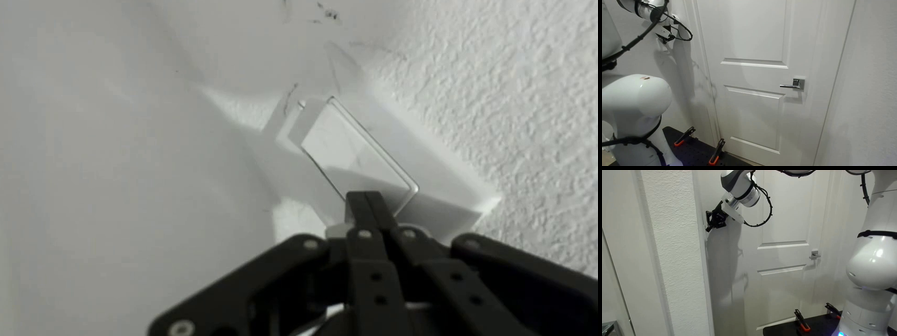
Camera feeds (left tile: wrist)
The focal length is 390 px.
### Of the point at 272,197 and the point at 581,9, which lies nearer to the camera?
the point at 581,9

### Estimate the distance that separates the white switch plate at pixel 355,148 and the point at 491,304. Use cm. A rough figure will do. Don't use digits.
eleven centimetres

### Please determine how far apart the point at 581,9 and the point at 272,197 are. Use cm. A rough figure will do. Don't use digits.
sixteen centimetres

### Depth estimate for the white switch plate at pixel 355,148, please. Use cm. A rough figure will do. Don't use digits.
nineteen centimetres

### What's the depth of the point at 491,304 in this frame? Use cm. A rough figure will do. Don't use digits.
nine centimetres

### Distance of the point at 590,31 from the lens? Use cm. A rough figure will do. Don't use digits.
thirteen centimetres

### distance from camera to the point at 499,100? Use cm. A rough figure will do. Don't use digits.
fourteen centimetres

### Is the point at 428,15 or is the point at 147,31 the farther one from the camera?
the point at 147,31

